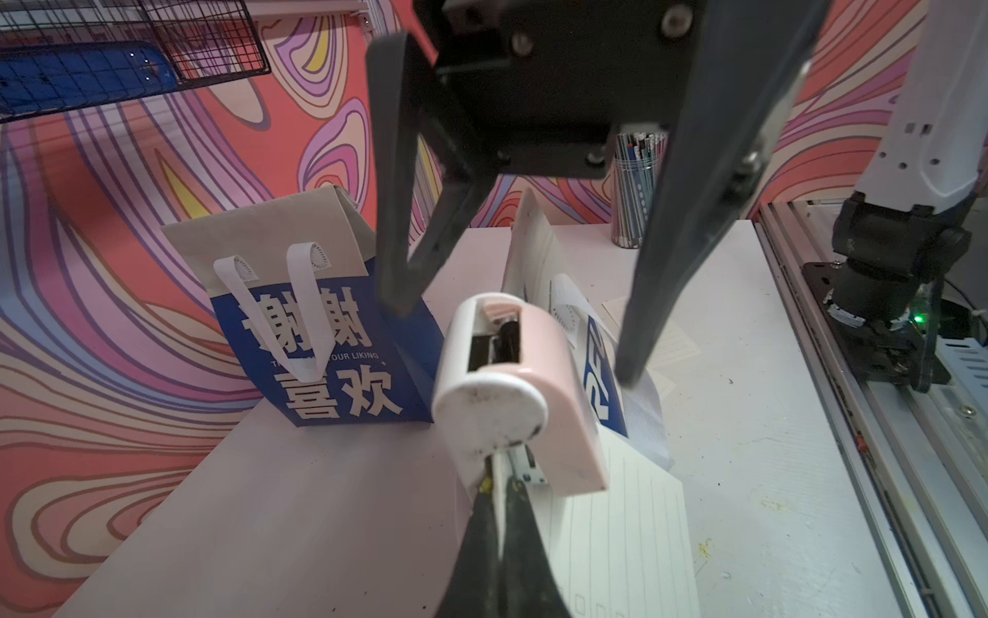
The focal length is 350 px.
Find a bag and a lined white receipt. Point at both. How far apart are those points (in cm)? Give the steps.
Bag: at (337, 361), depth ≈ 38.4 cm
Lined white receipt: at (615, 535), depth ≈ 13.3 cm
Gap in the image plane ≈ 22.3 cm
Depth gap = 38.4 - 13.3 = 25.1 cm
Distance = sqrt(gap in the image plane^2 + depth gap^2) = sqrt(22.3^2 + 25.1^2) = 33.6 cm
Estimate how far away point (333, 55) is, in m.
0.646
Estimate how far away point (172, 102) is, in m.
0.439
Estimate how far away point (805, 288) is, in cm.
46.8
